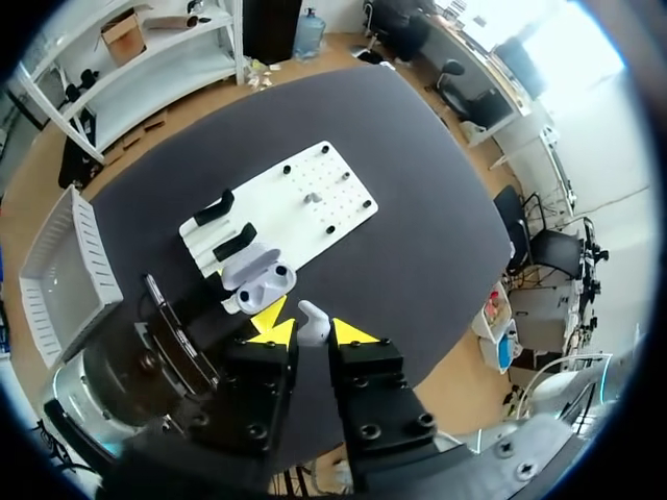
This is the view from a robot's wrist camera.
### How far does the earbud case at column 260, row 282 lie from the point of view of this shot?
15.6 centimeters

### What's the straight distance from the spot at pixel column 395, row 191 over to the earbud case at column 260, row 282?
32.6 centimeters

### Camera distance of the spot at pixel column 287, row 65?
126.2 centimeters

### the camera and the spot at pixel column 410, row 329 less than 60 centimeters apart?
Yes

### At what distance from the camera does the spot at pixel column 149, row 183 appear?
29.6 centimeters

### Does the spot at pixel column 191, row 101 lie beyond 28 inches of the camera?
Yes

